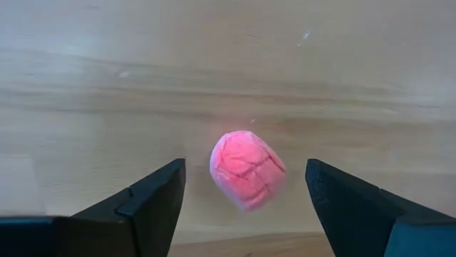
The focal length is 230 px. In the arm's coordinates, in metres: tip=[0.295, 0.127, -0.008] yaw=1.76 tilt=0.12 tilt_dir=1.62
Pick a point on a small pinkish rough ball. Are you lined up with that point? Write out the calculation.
Small pinkish rough ball: at (247, 167)
Going straight down, the gripper lands at: (251, 170)
Offset right in the image ≈ -0.006 m
Offset up in the image ≈ 0.013 m
Image right, in the arm's axes = (cos(yaw), sin(yaw)) = (cos(1.76), sin(1.76)) = (-0.188, 0.982)
Image up, in the arm's axes = (-sin(yaw), cos(yaw)) = (-0.982, -0.188)
Move = offset right × image right + offset up × image up = -0.006 × (-0.188, 0.982) + 0.013 × (-0.982, -0.188) = (-0.012, -0.008) m
Goal = tip + move = (0.295, 0.127) + (-0.012, -0.008) = (0.283, 0.119) m
Distance to move = √((-0.012)² + (-0.008)²) = 0.014 m
Lined up (within 0.02 m)? 0.014 < 0.02, so yes
